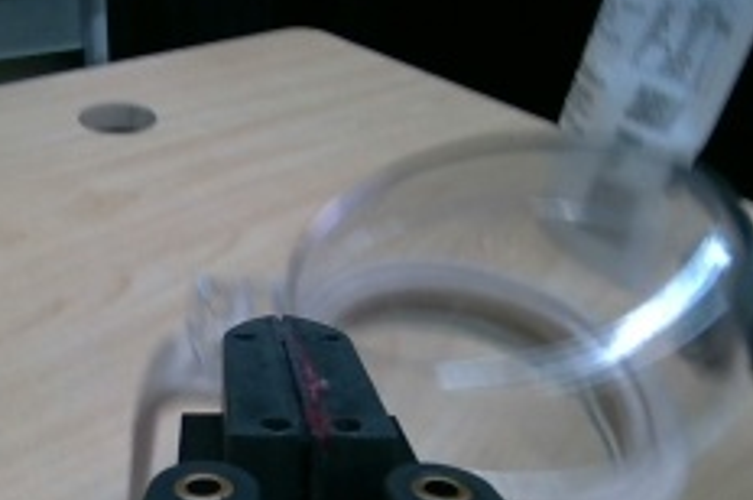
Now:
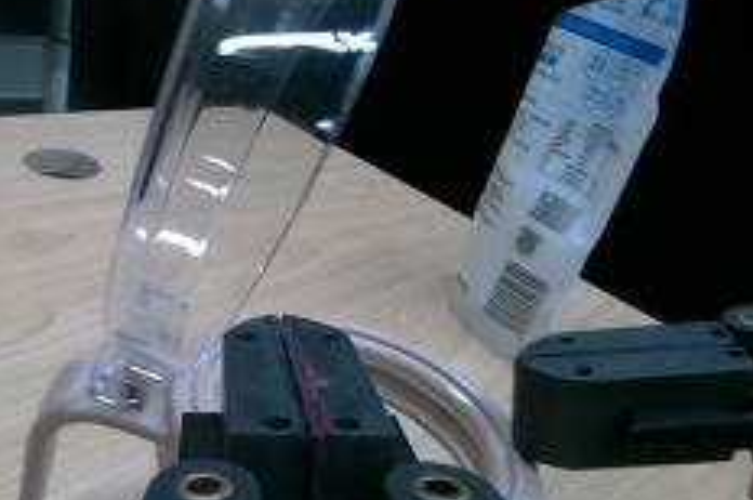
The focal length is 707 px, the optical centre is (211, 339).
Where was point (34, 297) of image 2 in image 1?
[108, 261]
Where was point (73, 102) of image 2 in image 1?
[114, 49]
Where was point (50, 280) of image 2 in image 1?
[122, 242]
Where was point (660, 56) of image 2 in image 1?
out of view
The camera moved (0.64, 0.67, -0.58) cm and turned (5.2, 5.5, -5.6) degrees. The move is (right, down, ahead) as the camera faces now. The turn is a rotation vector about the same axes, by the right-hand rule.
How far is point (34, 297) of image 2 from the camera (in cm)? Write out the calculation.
In image 1: (108, 261)
Lens distortion: small
With the camera's turn undone = (108, 261) rotated by (-5.2, -5.5, 5.6) degrees = (44, 311)
Disparity in y = 311 - 297 = 14 px
Pixels from centre = 311 - 339 = -28 px
Depth = (focal length * move down - pixels from centre * move ahead) / disparity = (707 * 0.67 - (-28) * (-0.58)) / 14 = (473.69 - 16.24) / 14 = 457.45 / 14 = 32.7 cm
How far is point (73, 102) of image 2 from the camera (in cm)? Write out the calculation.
In image 1: (114, 49)
Lens distortion: small
With the camera's turn undone = (114, 49) rotated by (-5.2, -5.5, 5.6) degrees = (74, 106)
Disparity in y = 106 - 102 = 4 px, too small to triangulate
Estimated depth ~ 196.5 cm
